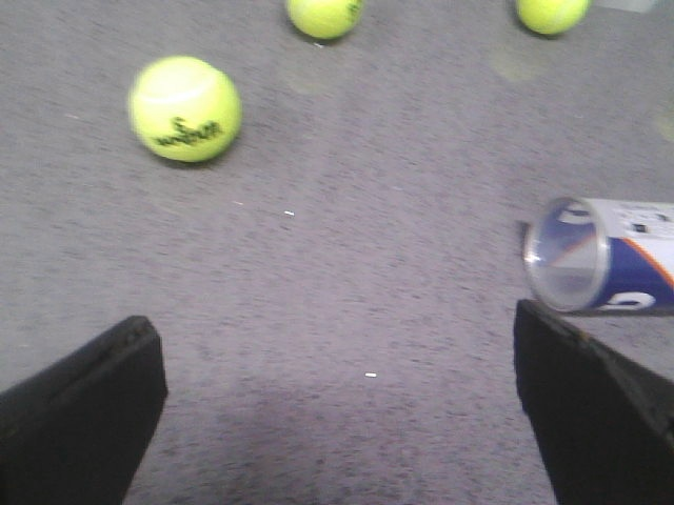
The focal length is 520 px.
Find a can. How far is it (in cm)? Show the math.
Position in the image: (597, 255)
Opposite edges: (598, 199), (598, 309)
Size in pixels = 309 - 199 = 110 px
Physical size ≈ 6.8 cm
Depth = focal length × physical size / size in pixels = 520 × 6.8 / 110 = 32.1 cm
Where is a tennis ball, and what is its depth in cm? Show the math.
Position in the image: (183, 102)
Opposite edges: (161, 156), (207, 65)
Size in pixels = √((207 - 161)² + (156 - 65)²) = 102 px
Physical size ≈ 6.5 cm
Depth = focal length × physical size / size in pixels = 520 × 6.5 / 102 = 33.1 cm
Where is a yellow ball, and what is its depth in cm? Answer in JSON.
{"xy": [543, 16], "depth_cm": 51.3}
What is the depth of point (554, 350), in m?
0.090
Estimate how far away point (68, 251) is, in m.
0.306
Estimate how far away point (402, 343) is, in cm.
31.8
